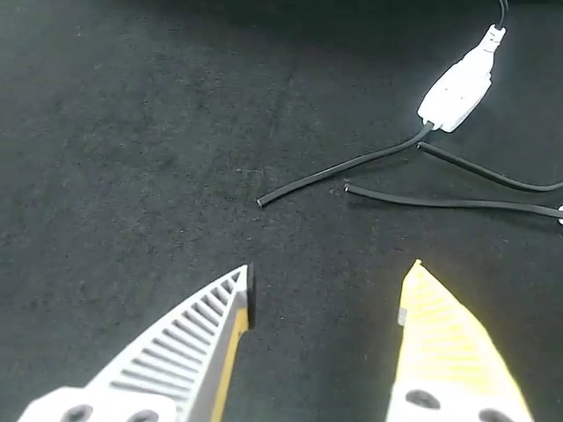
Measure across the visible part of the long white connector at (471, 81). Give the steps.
Real span ≈ 2.8 cm
Edge pixels: (453, 66), (485, 93)
Span in the image = sqrt((485 - 453)^2 + (93 - 66)^2) = 42 px
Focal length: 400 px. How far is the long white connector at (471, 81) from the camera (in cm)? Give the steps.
Depth = focal length * real span / span in the image = 400 * 2.8 / 42 = 26.7 cm
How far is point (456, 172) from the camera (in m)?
0.257
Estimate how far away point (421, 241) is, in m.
0.231
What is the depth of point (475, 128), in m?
0.276
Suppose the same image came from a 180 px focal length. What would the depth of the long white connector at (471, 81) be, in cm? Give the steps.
Depth = focal length * real span / span in the image = 180 * 2.8 / 42 = 12.0 cm
